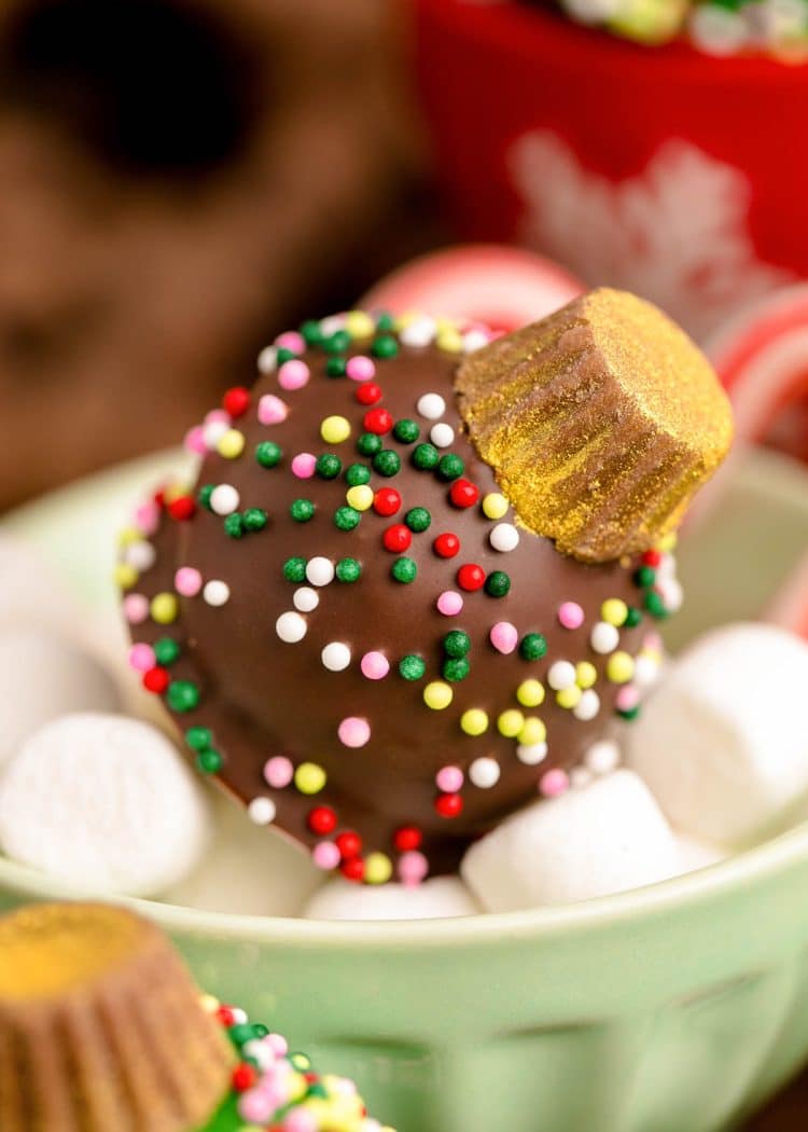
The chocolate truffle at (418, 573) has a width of 1.6 inches.
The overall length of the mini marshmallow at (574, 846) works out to 0.6 inches.
